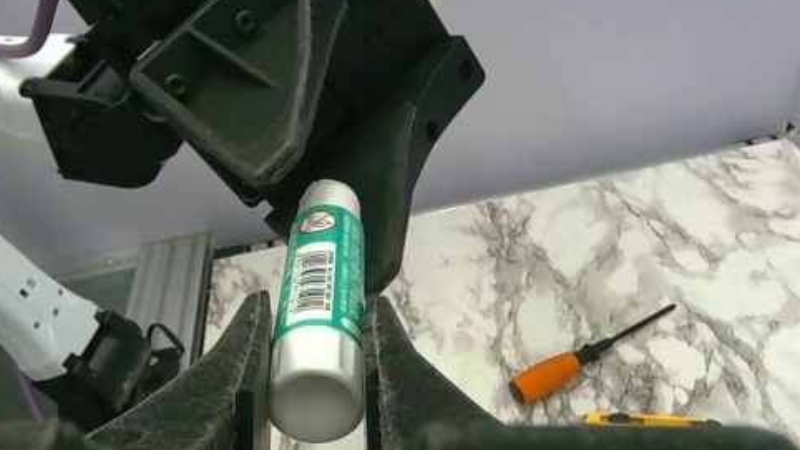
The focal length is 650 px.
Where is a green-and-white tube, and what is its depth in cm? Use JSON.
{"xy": [319, 369], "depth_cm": 11.6}
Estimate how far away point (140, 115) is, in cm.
31.3
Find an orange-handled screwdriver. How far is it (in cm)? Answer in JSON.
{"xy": [558, 369], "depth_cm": 57.2}
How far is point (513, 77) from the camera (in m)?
0.742
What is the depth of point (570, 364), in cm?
57.5
